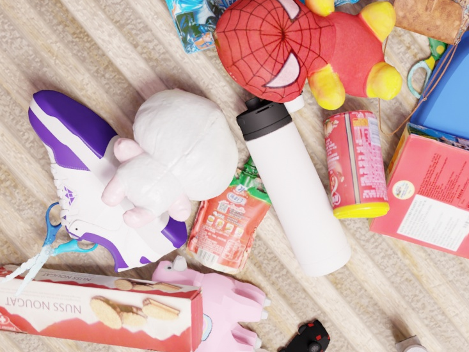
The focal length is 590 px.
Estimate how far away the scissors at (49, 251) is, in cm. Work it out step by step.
Edge pixels: (16, 296), (76, 239)
Actual size across the line of sight ≈ 10.0 cm
Size in pixels = √((76 - 16)² + (296 - 239)²) = 83 px
Depth = focal length × actual size / size in pixels = 590 × 10.0 / 83 = 71.1 cm
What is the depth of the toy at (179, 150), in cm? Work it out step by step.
Edge pixels: (177, 89), (177, 220)
Actual size across the line of sight ≈ 15.1 cm
Size in pixels = 220 - 89 = 131 px
Depth = focal length × actual size / size in pixels = 590 × 15.1 / 131 = 68.0 cm
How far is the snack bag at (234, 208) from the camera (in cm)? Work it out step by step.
Edge pixels: (250, 156), (203, 265)
Actual size across the line of sight ≈ 15.0 cm
Size in pixels = √((250 - 203)² + (265 - 156)²) = 119 px
Depth = focal length × actual size / size in pixels = 590 × 15.0 / 119 = 74.4 cm
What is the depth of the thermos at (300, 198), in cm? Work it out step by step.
Edge pixels: (252, 98), (332, 272)
Actual size across the line of sight ≈ 23.8 cm
Size in pixels = √((332 - 252)² + (272 - 98)²) = 192 px
Depth = focal length × actual size / size in pixels = 590 × 23.8 / 192 = 73.1 cm
